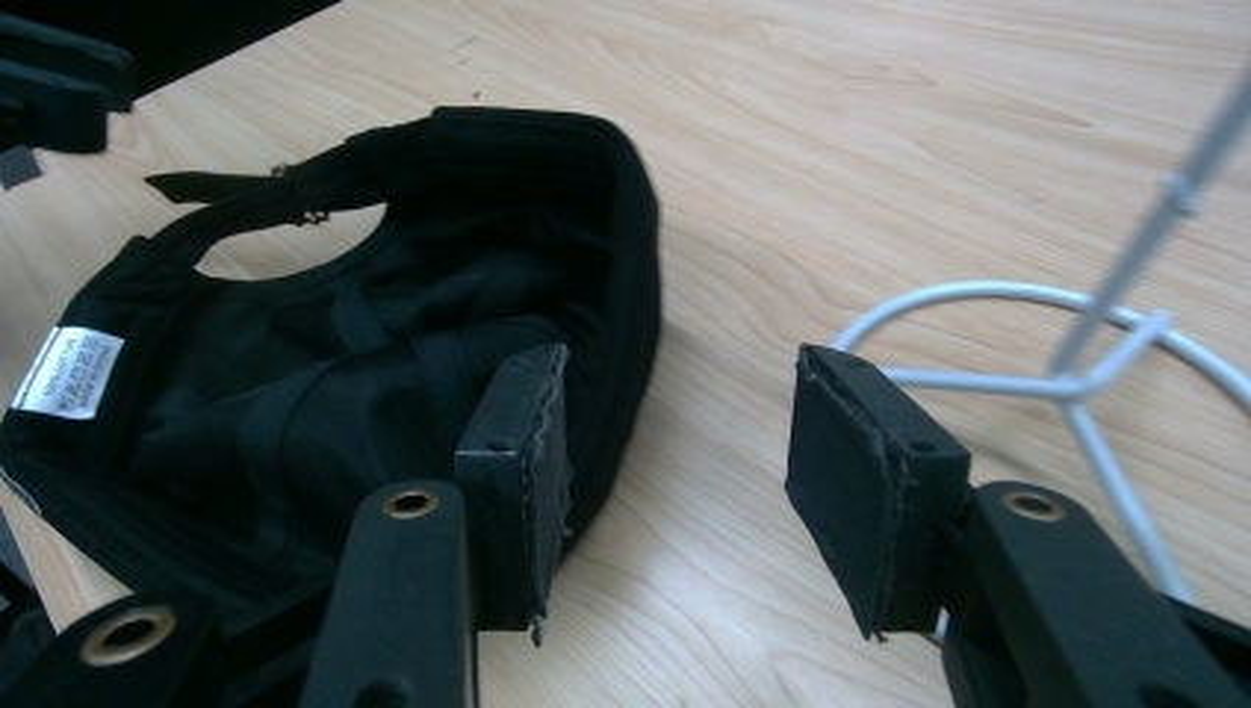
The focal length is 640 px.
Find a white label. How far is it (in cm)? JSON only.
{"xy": [66, 367], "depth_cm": 21.2}
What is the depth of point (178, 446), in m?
0.198
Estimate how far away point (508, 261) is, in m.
0.232
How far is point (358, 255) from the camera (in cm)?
26.6
